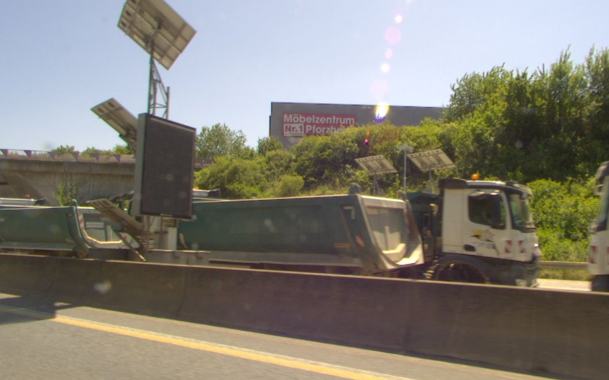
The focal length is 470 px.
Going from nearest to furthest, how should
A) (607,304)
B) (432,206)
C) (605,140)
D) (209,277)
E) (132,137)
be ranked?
(607,304) < (209,277) < (132,137) < (432,206) < (605,140)

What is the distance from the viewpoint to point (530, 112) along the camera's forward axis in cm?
3288

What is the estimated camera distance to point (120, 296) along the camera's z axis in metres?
8.81

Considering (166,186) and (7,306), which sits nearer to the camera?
(7,306)

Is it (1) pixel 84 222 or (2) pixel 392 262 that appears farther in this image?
(1) pixel 84 222

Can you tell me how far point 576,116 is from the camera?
30701mm

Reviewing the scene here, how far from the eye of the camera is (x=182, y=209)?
35.7ft

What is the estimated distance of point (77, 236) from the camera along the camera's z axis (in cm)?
1689

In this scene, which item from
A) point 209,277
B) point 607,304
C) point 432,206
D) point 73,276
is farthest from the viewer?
point 432,206

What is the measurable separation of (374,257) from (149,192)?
488 centimetres

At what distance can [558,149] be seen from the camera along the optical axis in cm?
3065

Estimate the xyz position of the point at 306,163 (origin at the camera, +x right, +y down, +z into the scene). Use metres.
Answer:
(0.21, -2.36, 45.14)

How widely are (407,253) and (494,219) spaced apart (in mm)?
2160

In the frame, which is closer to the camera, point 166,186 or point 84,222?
point 166,186

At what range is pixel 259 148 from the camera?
71982 mm

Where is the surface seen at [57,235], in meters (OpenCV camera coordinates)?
(-8.75, 1.60, 17.59)

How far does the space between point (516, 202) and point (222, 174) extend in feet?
116

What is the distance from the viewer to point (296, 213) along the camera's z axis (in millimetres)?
10944

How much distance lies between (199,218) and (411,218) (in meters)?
5.57

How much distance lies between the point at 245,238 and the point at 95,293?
3727mm

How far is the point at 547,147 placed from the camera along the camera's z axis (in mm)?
32003

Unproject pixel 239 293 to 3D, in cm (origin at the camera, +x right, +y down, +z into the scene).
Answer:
(-98, 152, 726)

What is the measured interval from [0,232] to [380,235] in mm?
16851
